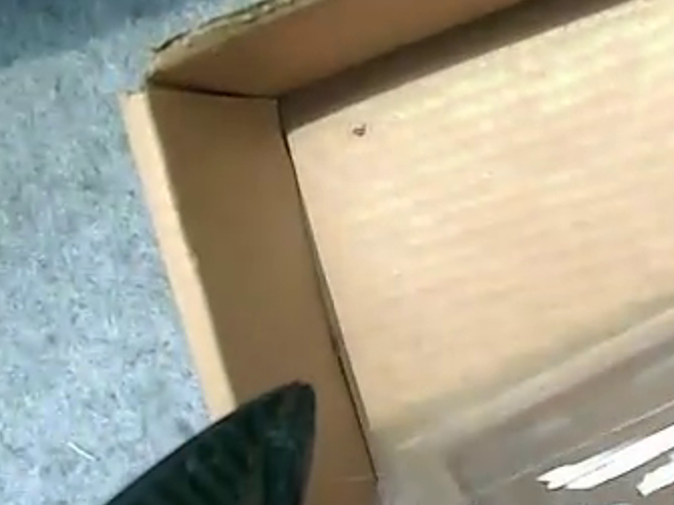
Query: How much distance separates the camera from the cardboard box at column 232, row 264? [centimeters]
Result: The camera is 15.9 cm from the cardboard box at column 232, row 264.
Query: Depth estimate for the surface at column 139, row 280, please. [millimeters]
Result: Roughly 203 mm from the viewpoint.
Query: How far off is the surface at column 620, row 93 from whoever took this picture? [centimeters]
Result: Estimated at 15.6 cm.
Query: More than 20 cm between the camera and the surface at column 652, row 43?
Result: No.
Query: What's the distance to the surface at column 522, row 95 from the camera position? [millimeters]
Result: Around 162 mm.
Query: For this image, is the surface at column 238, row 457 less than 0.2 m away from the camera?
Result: Yes.
